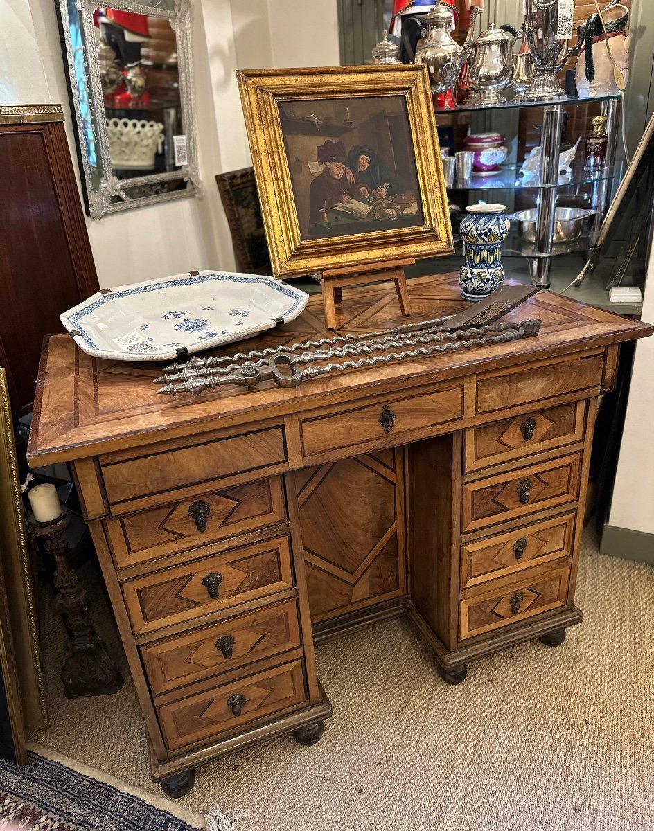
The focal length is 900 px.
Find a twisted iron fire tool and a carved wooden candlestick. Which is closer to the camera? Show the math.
Twisted iron fire tool: at (294, 377), depth ≈ 159.6 cm
Carved wooden candlestick: at (80, 627), depth ≈ 198.8 cm
Comparison: 159.6 < 198.8
Closer: twisted iron fire tool
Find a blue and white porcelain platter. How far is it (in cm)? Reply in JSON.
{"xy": [179, 313], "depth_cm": 186.5}
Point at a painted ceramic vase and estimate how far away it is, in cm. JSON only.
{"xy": [482, 250], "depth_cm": 190.7}
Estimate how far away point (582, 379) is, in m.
1.814
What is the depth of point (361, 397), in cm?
162.5
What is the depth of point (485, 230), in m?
1.881
